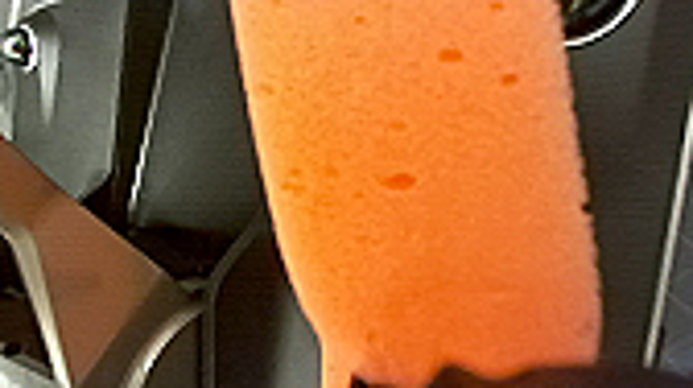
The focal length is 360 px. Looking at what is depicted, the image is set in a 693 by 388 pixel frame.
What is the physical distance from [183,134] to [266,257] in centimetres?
18.0

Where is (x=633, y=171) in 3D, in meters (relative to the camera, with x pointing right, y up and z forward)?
(0.137, 0.012, 0.165)

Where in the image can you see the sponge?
[422, 187]

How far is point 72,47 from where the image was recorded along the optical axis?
1.287ft

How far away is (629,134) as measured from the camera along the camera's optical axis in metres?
0.165

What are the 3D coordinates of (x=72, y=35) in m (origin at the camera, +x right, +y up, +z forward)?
(-0.290, 0.178, 0.392)

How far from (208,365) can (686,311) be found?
482 mm

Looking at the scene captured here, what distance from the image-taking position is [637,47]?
16.1cm

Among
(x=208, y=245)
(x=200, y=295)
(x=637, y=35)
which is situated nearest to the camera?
(x=637, y=35)

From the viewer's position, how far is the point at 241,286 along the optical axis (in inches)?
9.51

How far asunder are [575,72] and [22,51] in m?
0.541

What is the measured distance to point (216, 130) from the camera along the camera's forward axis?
13.13 inches

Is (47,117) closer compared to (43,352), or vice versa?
(43,352)

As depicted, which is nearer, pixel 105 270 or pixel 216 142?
pixel 105 270

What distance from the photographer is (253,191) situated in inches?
12.05

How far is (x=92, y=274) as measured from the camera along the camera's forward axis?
19.8cm

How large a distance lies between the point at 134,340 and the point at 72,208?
84 mm

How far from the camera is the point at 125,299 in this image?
21.0 cm
